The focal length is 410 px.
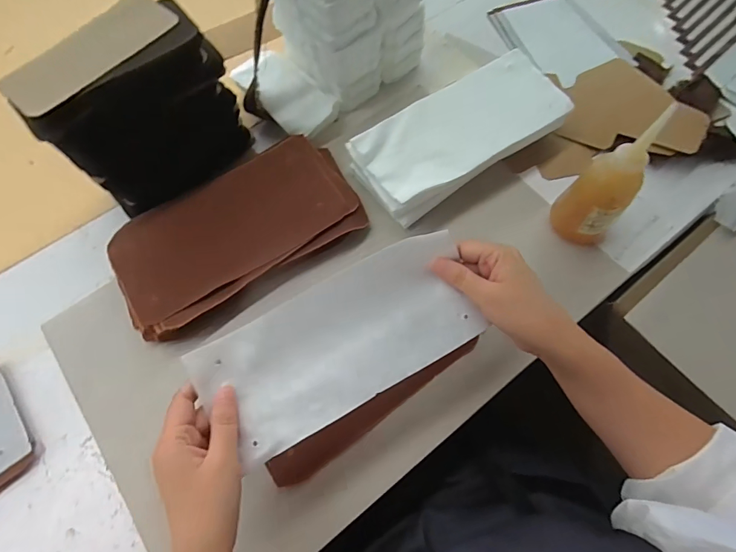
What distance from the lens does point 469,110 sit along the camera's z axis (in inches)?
19.43

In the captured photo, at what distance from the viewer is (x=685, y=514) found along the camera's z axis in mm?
257

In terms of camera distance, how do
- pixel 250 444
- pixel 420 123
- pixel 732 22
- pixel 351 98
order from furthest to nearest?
pixel 732 22
pixel 351 98
pixel 420 123
pixel 250 444

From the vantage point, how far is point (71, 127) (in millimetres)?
392

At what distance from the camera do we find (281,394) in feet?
1.112

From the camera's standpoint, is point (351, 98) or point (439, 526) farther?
point (351, 98)

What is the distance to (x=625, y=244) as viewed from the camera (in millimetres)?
471

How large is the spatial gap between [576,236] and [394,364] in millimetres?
267

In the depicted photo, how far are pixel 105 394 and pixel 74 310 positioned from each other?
108 millimetres

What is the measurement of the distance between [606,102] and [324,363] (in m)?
0.506

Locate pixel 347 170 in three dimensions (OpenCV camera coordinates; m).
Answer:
(-0.026, -0.134, 0.517)

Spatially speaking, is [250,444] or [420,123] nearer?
[250,444]

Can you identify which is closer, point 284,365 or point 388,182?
point 284,365

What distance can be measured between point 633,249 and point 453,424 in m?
0.289

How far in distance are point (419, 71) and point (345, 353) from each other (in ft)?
1.406

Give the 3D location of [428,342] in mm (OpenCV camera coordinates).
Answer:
(53, 58, 357)

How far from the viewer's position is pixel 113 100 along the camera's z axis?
0.409m

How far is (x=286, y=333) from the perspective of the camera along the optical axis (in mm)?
361

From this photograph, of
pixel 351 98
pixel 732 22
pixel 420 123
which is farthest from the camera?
pixel 732 22

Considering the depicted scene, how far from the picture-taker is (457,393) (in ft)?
1.387

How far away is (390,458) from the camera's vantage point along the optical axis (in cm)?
39.2

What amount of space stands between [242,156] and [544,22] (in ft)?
1.580

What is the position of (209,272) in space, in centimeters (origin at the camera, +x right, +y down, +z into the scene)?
(-17.5, -0.4, 45.2)
